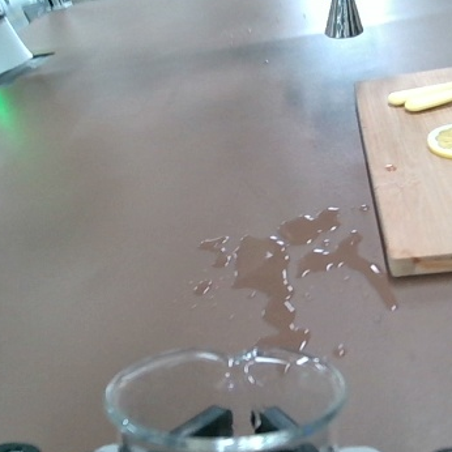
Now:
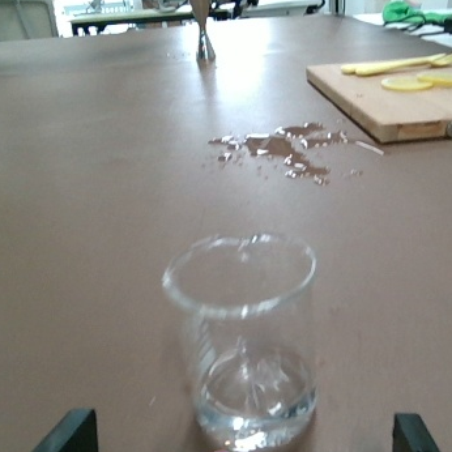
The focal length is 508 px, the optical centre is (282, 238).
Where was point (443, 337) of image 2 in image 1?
out of view
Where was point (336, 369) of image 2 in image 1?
out of view
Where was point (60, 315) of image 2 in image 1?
out of view
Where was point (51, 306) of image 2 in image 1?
out of view
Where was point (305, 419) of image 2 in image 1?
out of view
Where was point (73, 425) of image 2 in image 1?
on the gripper
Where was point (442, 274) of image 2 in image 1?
out of view
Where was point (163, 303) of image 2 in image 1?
out of view
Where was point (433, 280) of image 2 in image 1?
out of view
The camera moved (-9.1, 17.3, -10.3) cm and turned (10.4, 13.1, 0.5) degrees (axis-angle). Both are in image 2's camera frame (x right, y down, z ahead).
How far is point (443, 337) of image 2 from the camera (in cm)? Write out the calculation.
Match in image 1: out of view, so can't triangulate
Depth by eye ≈ 21.5 cm
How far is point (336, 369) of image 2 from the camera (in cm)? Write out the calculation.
Match in image 1: out of view, so can't triangulate
Depth by eye ≈ 20.3 cm
